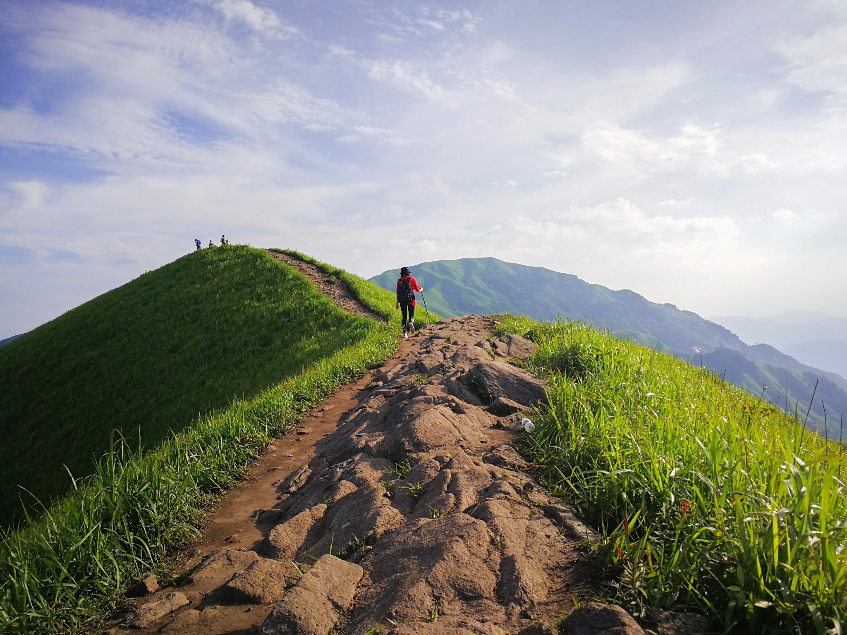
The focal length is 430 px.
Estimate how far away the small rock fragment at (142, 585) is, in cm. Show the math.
Endpoints: (126, 596), (156, 575)
Physical span ≈ 31.7 cm
Span in the image = √((156 - 126)² + (596 - 575)²) = 37 px
Distance = focal length · physical span / span in the image = 430 · 31.7 / 37 = 368.4 cm
